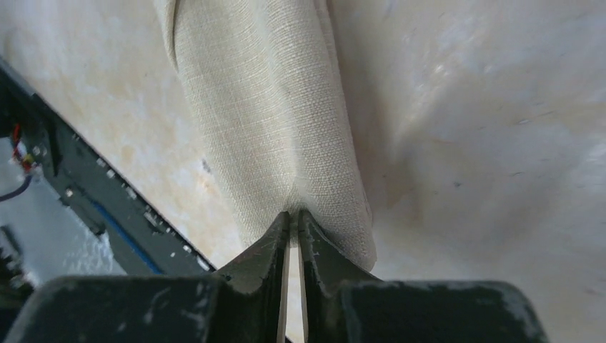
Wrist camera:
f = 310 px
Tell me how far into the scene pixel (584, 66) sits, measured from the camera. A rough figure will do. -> 84 millimetres
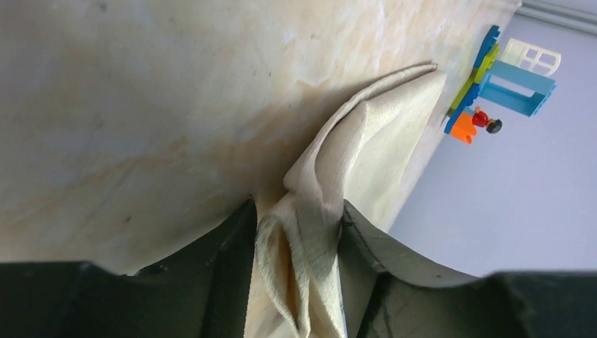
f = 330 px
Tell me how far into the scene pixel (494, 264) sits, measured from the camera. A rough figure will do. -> 705 millimetres
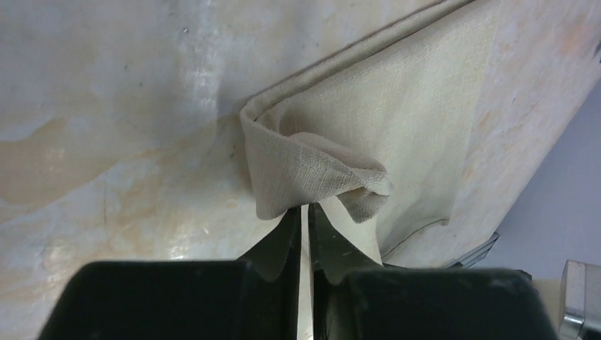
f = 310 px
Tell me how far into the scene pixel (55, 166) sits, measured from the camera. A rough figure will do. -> 101 millimetres
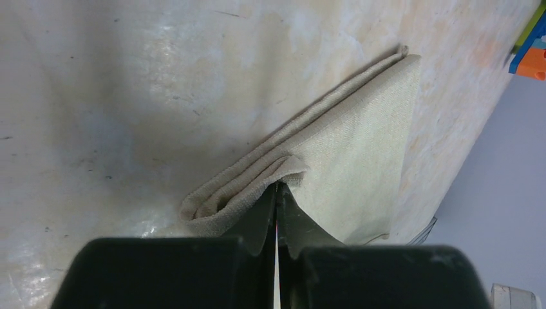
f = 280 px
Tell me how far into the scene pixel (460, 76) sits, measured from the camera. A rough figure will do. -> 321 millimetres
